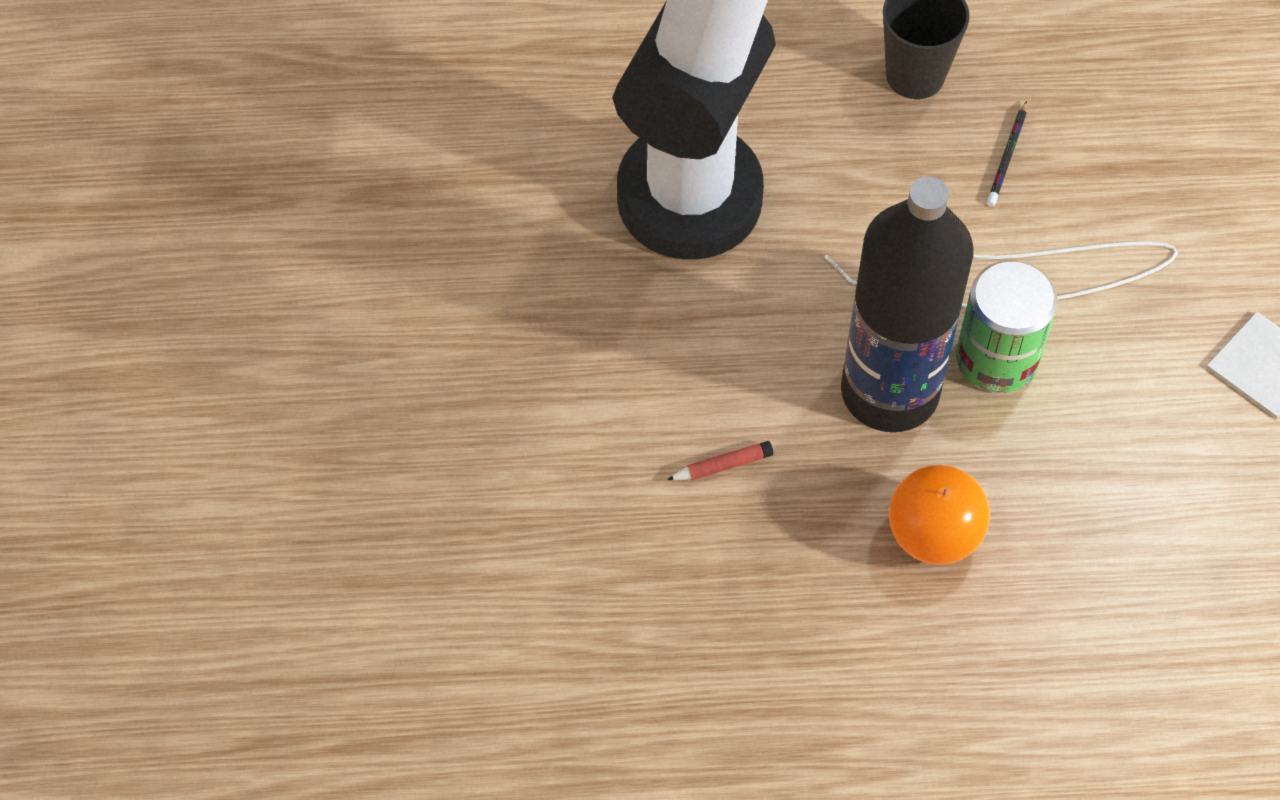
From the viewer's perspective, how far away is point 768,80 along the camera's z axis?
89.23 inches

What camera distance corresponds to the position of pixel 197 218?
2.190 m

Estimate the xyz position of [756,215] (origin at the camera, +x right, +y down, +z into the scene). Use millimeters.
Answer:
(106, -168, 2169)

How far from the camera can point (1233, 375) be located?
2107mm

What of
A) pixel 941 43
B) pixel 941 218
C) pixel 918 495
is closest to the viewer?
pixel 941 218

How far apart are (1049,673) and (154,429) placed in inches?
31.36

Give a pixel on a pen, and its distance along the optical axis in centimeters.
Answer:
[1007, 156], 221.6 centimeters

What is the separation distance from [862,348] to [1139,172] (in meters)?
0.395

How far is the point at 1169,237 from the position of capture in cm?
218.3

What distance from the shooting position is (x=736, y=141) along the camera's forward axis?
86.23 inches

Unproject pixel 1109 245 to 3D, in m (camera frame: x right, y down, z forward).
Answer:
(0.428, -0.141, 2.175)

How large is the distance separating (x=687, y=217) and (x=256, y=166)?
0.408 metres

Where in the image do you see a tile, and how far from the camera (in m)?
(1253, 363), 2.113 m

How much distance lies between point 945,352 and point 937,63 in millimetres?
339

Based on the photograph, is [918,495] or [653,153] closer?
[918,495]

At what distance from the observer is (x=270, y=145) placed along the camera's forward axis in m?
2.229

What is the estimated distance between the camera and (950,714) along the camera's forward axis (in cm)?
196.0

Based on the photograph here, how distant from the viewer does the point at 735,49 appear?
1934mm

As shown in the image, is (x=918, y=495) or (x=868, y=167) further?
(x=868, y=167)
